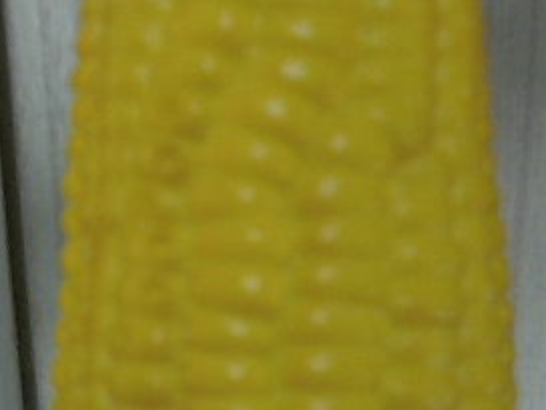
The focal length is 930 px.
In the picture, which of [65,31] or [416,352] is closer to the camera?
[416,352]

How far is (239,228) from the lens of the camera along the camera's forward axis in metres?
0.092

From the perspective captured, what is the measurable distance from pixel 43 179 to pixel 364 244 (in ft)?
0.402

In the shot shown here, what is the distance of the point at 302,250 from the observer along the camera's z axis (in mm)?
92

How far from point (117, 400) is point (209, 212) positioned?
22 millimetres

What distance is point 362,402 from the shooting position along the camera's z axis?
0.303 ft

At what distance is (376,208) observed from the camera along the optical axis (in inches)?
3.71

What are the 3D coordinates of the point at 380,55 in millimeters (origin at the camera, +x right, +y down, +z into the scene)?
(11, -15, 96)

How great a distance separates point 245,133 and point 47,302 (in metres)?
0.125

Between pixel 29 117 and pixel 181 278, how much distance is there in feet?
0.379

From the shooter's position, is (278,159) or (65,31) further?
(65,31)

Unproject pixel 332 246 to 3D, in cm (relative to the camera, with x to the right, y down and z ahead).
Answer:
(0.6, 0.4, 9.3)

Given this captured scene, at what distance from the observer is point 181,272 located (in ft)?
0.303

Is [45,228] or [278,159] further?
[45,228]

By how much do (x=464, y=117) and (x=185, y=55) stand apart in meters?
0.030

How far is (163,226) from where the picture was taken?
0.306 ft

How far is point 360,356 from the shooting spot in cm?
9.3

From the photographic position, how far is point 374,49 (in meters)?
0.095

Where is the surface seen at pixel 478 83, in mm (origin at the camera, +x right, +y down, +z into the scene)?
(22, -13, 103)

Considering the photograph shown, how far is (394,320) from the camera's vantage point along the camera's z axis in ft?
0.310
